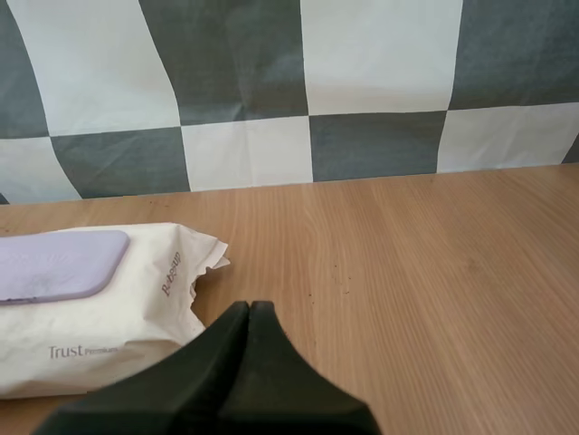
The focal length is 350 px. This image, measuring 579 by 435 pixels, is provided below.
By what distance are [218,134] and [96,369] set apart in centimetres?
29.8

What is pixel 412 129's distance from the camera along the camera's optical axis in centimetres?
41.1

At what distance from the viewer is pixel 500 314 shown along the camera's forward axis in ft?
0.85

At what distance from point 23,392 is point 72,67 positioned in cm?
34.1

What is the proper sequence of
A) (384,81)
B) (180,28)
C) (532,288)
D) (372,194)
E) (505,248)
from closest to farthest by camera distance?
(532,288), (505,248), (180,28), (384,81), (372,194)

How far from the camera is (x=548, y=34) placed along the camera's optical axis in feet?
1.13

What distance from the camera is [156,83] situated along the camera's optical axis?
39.7cm

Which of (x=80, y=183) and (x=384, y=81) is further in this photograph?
(x=80, y=183)

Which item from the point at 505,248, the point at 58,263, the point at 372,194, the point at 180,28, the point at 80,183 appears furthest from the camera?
the point at 80,183

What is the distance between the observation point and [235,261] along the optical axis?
33.0 cm

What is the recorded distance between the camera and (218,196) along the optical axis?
0.43 metres

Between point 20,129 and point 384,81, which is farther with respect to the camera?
point 20,129

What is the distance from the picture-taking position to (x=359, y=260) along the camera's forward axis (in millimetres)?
320

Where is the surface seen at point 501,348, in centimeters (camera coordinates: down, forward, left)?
(8.7, 23.7, -14.3)

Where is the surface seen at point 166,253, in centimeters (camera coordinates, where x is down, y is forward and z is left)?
(2.3, 25.2, 9.0)

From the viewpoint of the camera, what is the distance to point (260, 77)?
0.39 meters

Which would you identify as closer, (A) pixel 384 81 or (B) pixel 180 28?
(B) pixel 180 28

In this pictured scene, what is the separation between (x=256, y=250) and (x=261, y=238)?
19 millimetres

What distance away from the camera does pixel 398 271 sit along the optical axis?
0.30m

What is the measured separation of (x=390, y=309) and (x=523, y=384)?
0.09 m

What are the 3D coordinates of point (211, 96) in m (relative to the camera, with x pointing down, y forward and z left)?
(-0.144, 0.405, 0.093)

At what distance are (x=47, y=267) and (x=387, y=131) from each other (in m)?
0.36

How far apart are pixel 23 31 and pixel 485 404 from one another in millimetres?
536
